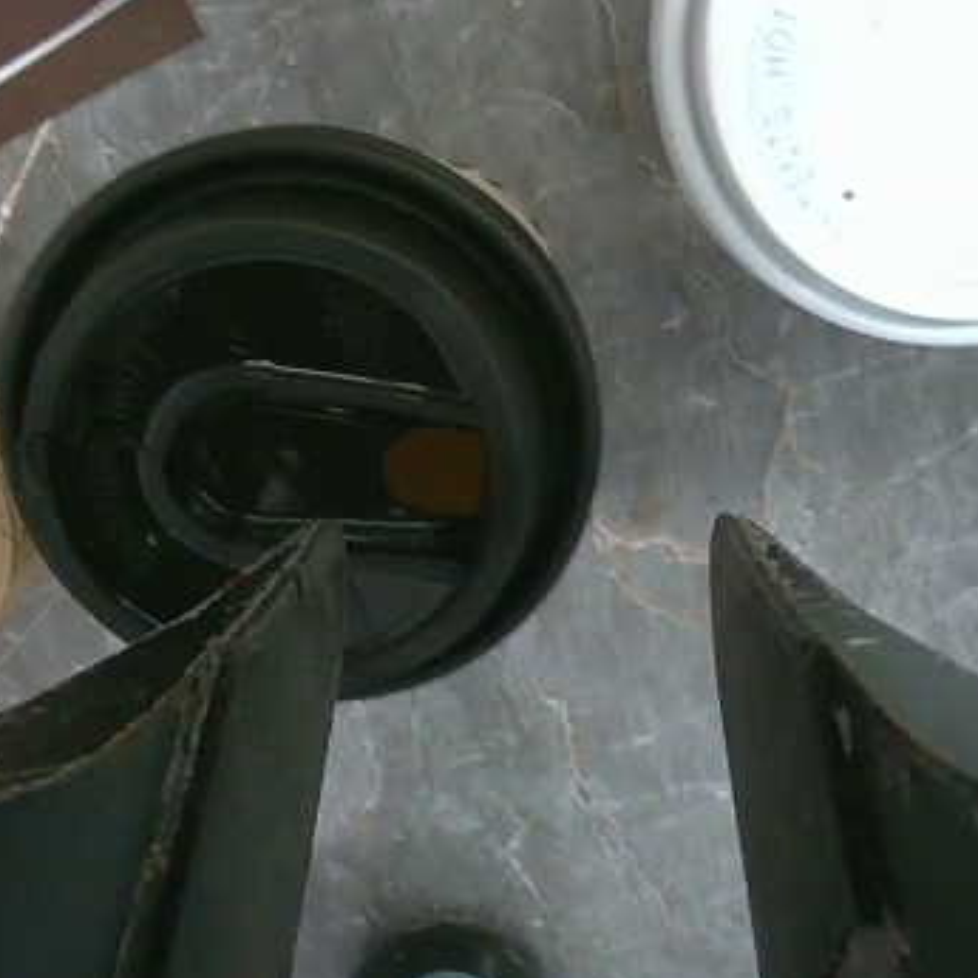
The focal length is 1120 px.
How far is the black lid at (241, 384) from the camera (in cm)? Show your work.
Actual span: about 8.4 cm
Edges: (13, 325), (595, 478)
Apparent span = sqrt((595 - 13)^2 + (478 - 325)^2) = 602 px
Depth = focal length * actual span / apparent span = 1120 * 8.4 / 602 = 15.6 cm
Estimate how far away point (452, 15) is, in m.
0.253
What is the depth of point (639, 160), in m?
0.258
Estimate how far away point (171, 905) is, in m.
0.077
